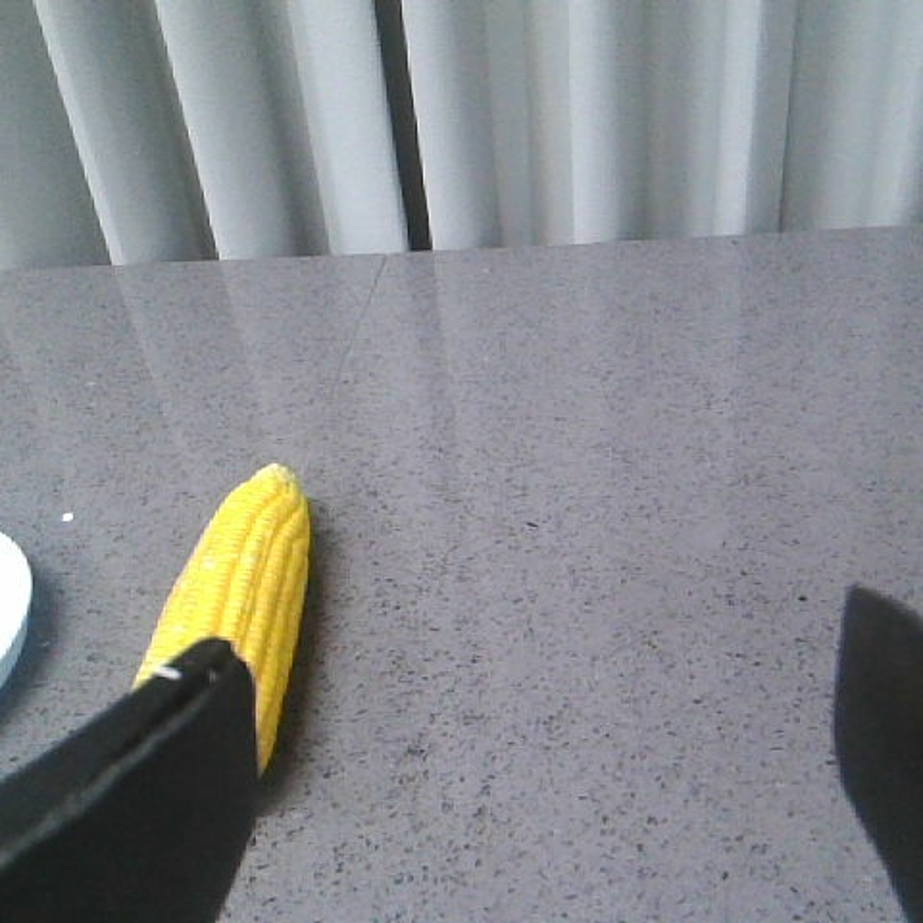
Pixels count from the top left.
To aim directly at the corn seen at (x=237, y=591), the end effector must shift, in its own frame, down.
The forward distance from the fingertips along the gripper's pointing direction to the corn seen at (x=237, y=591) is 20.9 centimeters.
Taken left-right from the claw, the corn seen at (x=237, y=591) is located 11.3 centimeters to the left.
